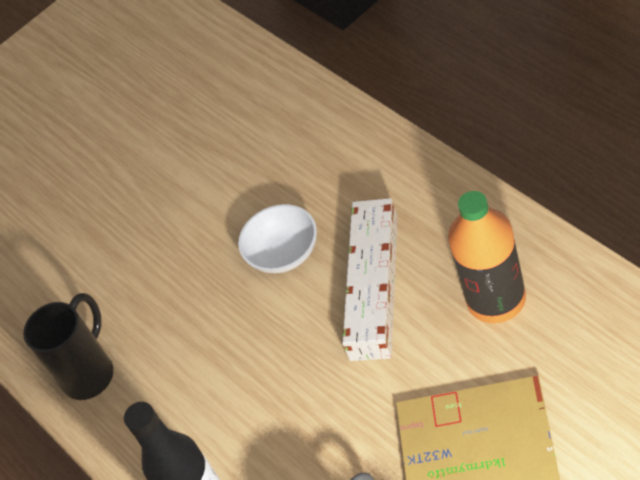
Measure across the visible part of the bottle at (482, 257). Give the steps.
Real size ≈ 6.7 cm
Edges: (455, 264), (516, 249)
Apparent size = √((516 − 455)² + (264 − 249)²) = 63 px
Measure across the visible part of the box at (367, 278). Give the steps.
Real size ≈ 5.4 cm
Edges: (347, 278), (394, 280)
Apparent size = √((394 − 347)² + (280 − 278)²) = 47 px
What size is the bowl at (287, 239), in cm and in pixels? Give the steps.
Real size ≈ 9.3 cm
Edges: (239, 239), (315, 239)
Apparent size = 315 − 239 = 76 px
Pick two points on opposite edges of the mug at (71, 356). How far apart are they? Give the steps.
Real size ≈ 12.5 cm
Edges: (54, 302), (86, 399)
Apparent size = √((86 − 54)² + (399 − 302)²) = 102 px
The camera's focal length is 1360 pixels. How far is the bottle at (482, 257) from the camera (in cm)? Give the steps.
Depth = focal length × real size / apparent size = 1360 × 6.7 / 63 = 144.6 cm
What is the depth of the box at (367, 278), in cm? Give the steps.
Depth = focal length × real size / apparent size = 1360 × 5.4 / 47 = 156.3 cm
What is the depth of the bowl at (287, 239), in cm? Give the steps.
Depth = focal length × real size / apparent size = 1360 × 9.3 / 76 = 166.4 cm
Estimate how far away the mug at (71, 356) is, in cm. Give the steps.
Depth = focal length × real size / apparent size = 1360 × 12.5 / 102 = 166.7 cm
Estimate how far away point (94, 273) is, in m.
1.708
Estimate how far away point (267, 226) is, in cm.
166.8
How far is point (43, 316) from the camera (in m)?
1.559
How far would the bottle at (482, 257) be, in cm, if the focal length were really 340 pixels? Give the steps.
Depth = focal length × real size / apparent size = 340 × 6.7 / 63 = 36.2 cm
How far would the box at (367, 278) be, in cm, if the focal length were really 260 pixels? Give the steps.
Depth = focal length × real size / apparent size = 260 × 5.4 / 47 = 29.9 cm
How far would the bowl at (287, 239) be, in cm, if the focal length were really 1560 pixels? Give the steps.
Depth = focal length × real size / apparent size = 1560 × 9.3 / 76 = 190.9 cm
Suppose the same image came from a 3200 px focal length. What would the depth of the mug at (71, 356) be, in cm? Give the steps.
Depth = focal length × real size / apparent size = 3200 × 12.5 / 102 = 392.2 cm
